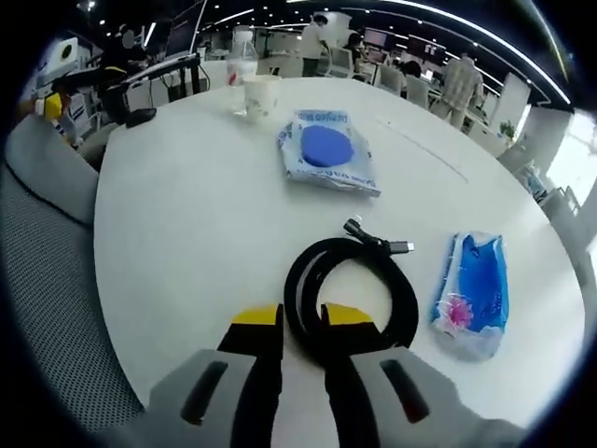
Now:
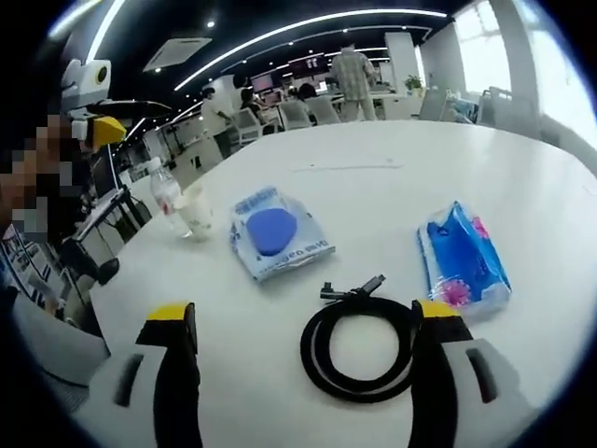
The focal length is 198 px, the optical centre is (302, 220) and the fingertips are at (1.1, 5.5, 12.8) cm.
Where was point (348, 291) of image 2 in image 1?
[374, 237]
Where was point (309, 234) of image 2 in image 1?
[360, 170]
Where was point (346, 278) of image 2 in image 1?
[375, 228]
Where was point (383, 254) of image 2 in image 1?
[418, 231]
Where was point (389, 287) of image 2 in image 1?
[408, 262]
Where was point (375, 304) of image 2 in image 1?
[390, 268]
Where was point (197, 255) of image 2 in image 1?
[238, 133]
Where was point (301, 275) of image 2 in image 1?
[334, 198]
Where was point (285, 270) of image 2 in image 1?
[321, 183]
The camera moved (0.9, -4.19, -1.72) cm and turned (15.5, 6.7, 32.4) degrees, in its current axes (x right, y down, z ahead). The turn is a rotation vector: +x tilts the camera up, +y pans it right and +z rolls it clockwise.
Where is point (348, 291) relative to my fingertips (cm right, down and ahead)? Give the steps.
In image 1: (374, 237)
Lens distortion: too large to triangulate
Depth by eye ≈ 17.6 cm
Right of the camera ≈ 4.4 cm
Down from the camera ≈ 6.8 cm
From the fingertips = (right, down, depth) - fingertips = (4.4, 6.8, 17.6) - (1.1, 5.5, 12.8) = (3.3, 1.3, 4.8) cm
Between the fingers? no
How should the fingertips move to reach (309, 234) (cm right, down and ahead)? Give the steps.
In image 1: (360, 170)
Lens distortion: too large to triangulate
Depth by eye ≈ 26.5 cm
Right of the camera = (x - centre x) * depth / focal length = (309 - 302) * 26.5 / 198 = 0.9 cm
Down from the camera = (y - centre y) * depth / focal length = (234 - 220) * 26.5 / 198 = 1.9 cm
From the fingertips = (right, down, depth) - fingertips = (0.9, 1.9, 26.5) - (1.1, 5.5, 12.8) = (-0.2, -3.6, 13.7) cm
Between the fingers? no
